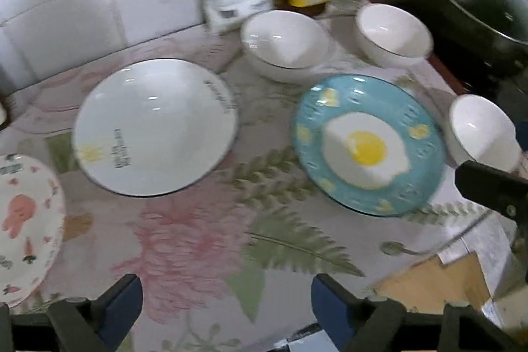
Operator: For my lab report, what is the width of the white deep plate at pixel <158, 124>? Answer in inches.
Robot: 7.9
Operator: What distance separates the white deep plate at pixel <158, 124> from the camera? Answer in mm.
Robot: 454
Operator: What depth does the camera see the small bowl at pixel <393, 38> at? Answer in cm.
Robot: 51.0
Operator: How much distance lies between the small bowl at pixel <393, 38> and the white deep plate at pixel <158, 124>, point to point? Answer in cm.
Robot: 38.3
